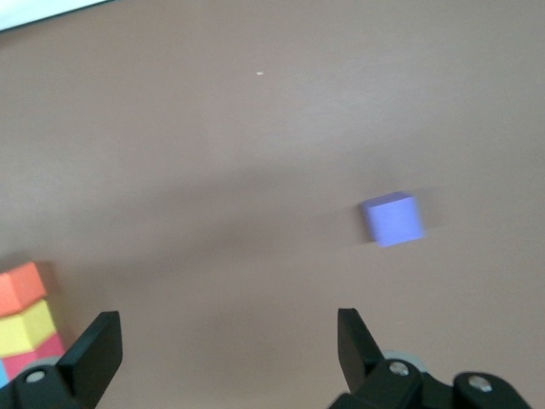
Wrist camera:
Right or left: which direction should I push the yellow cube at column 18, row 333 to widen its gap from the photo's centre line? left
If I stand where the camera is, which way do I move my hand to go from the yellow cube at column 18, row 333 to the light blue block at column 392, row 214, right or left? right
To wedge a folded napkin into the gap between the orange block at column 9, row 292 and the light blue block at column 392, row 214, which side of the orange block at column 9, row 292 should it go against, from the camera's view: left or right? right
